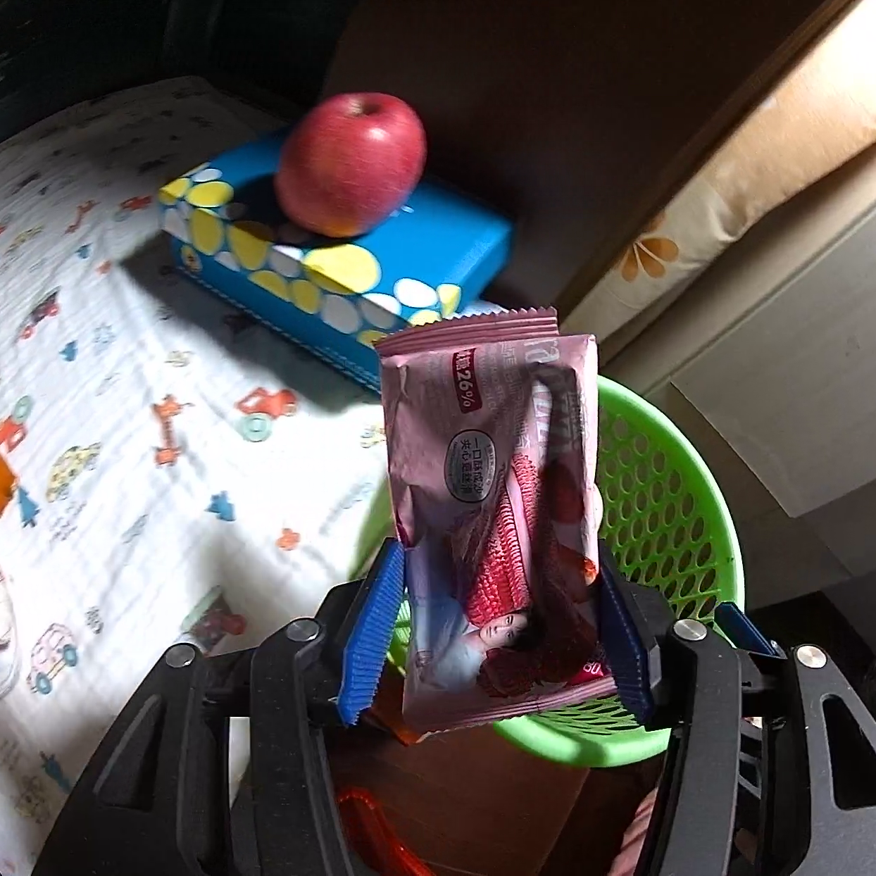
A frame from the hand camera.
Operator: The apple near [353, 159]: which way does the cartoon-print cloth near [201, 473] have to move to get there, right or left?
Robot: right
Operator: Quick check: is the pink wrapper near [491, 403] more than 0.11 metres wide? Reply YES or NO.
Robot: NO
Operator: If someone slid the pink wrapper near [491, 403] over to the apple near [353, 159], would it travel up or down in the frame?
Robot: up
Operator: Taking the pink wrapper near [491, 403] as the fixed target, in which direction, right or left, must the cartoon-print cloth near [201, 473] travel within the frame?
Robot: right
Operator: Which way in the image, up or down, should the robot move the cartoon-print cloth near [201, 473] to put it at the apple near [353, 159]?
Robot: up
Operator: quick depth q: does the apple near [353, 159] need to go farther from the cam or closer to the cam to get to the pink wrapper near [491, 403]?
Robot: closer
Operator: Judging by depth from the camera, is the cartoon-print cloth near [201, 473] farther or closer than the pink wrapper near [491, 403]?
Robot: farther
